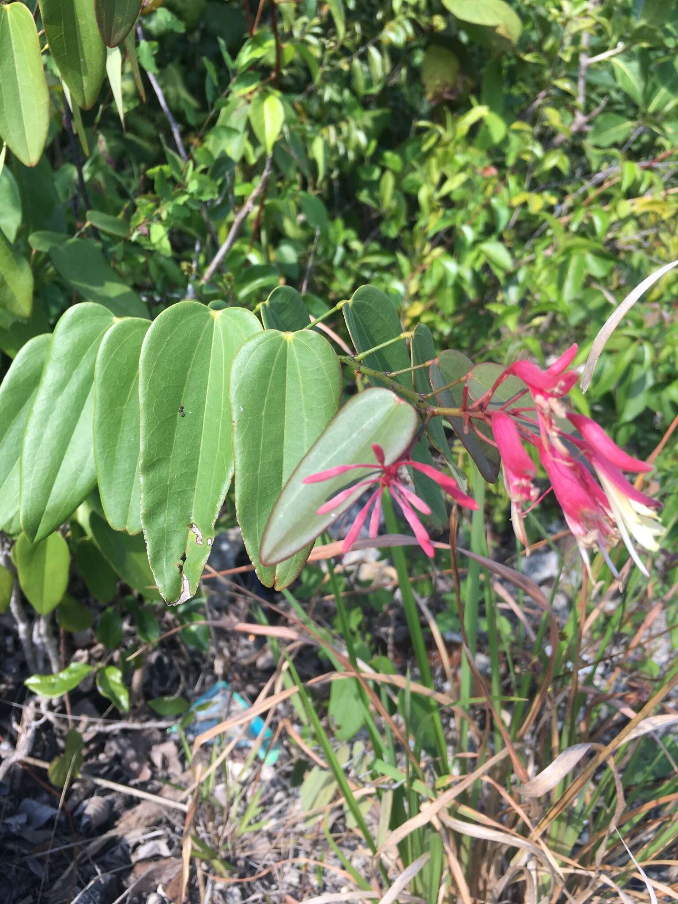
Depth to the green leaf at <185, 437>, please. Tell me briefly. 8.5 in or so.
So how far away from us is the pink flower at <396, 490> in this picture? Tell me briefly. Maybe 7.9 in.
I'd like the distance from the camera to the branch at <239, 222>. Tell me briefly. 15.9 in from the camera.
